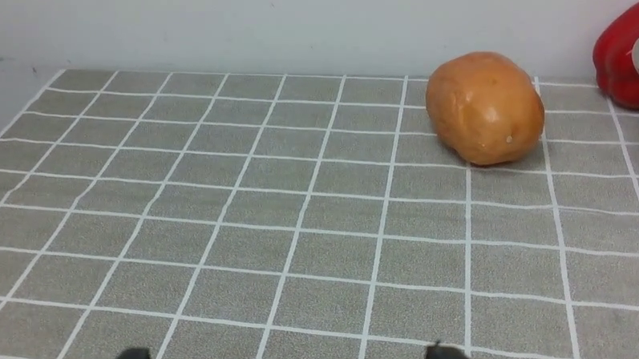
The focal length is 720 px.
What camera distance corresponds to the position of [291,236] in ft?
1.330

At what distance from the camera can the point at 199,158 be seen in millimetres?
480

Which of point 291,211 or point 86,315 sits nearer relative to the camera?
point 86,315

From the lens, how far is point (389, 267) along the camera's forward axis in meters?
0.380

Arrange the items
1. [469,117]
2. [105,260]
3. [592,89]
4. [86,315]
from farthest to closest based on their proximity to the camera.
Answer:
[592,89] > [469,117] > [105,260] > [86,315]

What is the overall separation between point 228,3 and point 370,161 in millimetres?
192

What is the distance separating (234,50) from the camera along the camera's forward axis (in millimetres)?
594

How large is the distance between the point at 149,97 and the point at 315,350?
0.298 m

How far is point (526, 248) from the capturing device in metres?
0.391

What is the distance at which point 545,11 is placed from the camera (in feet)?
1.809

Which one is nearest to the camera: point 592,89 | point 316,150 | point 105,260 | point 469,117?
point 105,260

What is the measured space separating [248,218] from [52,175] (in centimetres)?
14.3

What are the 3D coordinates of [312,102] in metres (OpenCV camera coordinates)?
(-0.006, -0.057, 0.541)

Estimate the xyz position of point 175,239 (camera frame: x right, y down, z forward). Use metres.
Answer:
(-0.082, 0.034, 0.406)

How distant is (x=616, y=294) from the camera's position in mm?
360

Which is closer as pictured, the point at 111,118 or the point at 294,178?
the point at 294,178

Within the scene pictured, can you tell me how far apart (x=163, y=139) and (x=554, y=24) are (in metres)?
0.299

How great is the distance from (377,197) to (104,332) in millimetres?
178

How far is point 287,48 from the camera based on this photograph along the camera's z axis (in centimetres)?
58.8

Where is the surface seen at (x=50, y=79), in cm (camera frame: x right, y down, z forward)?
(-22.1, -8.2, 58.9)

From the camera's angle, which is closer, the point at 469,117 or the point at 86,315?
the point at 86,315

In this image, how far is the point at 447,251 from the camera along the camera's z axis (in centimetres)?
39.0

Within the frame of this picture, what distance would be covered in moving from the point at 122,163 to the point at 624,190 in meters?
0.311
